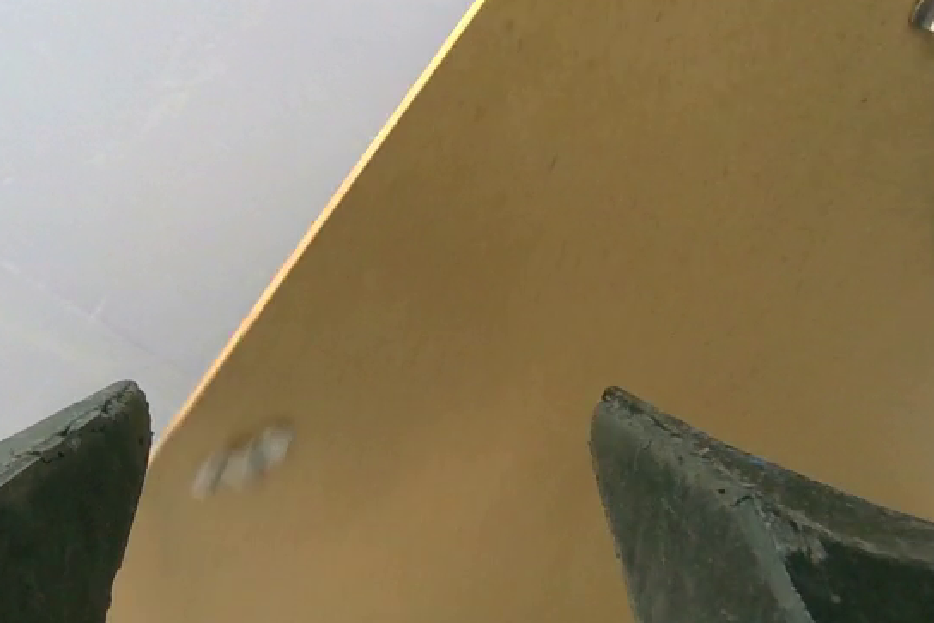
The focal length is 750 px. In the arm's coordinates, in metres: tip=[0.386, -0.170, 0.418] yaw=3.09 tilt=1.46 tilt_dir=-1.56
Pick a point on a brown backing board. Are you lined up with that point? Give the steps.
Brown backing board: at (637, 208)
Going straight down, the gripper lands at: (416, 434)
Error right in the image ≈ 0.056 m
Error up in the image ≈ 0.039 m
Image right, in the arm's axes = (cos(yaw), sin(yaw)) = (cos(3.09), sin(3.09)) = (-0.999, 0.052)
Image up, in the arm's axes = (-sin(yaw), cos(yaw)) = (-0.052, -0.999)
Move = error right × image right + error up × image up = 0.056 × (-0.999, 0.052) + 0.039 × (-0.052, -0.999) = (-0.058, -0.036) m
Goal = tip + move = (0.386, -0.170) + (-0.058, -0.036) = (0.328, -0.206) m
Length of the move = √((-0.058)² + (-0.036)²) = 0.068 m
Lined up (within 0.02 m)? 0.068 ≥ 0.02, so no
